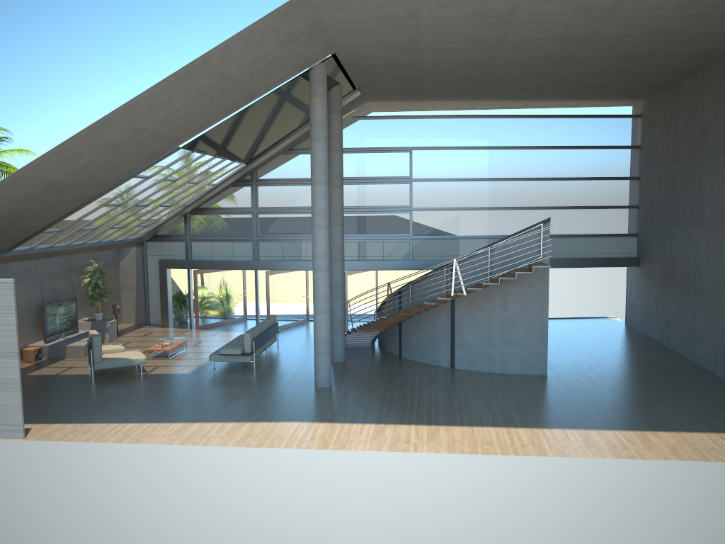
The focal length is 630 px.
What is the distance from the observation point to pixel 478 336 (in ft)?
48.6

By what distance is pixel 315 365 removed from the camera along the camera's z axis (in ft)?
45.2

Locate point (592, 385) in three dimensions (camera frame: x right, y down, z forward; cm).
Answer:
(500, 247, 1366)

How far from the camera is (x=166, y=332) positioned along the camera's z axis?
794 inches

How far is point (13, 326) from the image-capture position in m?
10.6

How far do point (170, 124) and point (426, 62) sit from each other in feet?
19.1

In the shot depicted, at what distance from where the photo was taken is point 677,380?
1397cm

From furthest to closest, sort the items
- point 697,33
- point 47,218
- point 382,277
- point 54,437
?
point 382,277 > point 47,218 > point 697,33 > point 54,437

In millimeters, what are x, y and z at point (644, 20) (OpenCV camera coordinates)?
(4979, -4429, 11080)

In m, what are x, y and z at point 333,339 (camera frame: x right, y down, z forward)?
(-0.75, 1.73, 16.03)

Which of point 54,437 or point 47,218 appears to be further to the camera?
point 47,218

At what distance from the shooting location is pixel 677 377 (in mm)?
14271

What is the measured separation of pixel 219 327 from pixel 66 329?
15.7 feet

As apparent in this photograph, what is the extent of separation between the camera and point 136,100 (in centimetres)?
1011

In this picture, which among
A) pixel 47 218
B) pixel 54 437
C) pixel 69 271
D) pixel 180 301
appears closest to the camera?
pixel 54 437

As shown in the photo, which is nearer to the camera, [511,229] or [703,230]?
[703,230]

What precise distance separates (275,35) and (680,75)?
10.8 m

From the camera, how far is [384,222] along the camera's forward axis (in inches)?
772

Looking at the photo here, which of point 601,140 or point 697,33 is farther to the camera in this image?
point 601,140

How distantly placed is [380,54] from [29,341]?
11.9 meters

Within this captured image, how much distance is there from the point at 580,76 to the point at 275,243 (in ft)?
33.3

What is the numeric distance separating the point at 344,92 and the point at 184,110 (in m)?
5.77

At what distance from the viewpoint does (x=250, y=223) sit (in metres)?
20.2
